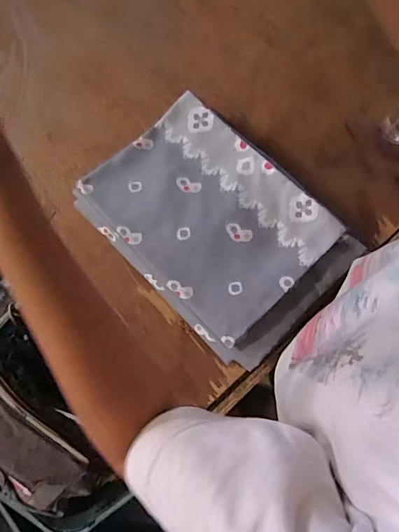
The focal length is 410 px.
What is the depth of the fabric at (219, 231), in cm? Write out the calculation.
Edge pixels: (129, 143), (303, 315)
True size ≈ 35.9 cm
Size in pixels = sqrt((303 - 129)^2 + (315 - 143)^2) = 245 px
Distance from the camera = focal length * true size / size in pixels = 410 * 35.9 / 245 = 60.1 cm
